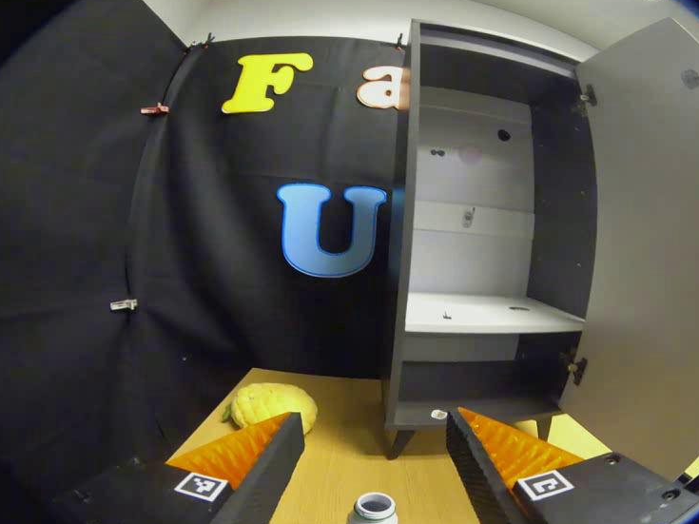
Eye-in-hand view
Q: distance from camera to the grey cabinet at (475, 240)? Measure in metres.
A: 0.724 metres
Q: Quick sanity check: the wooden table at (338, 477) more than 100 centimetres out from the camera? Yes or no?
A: No
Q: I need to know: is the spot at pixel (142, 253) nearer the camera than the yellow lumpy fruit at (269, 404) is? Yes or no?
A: No
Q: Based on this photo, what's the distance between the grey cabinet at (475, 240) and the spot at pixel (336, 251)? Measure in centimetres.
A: 40.7 centimetres
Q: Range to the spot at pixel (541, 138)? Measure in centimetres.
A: 63.2 centimetres
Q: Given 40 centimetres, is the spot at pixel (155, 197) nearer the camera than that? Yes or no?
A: No
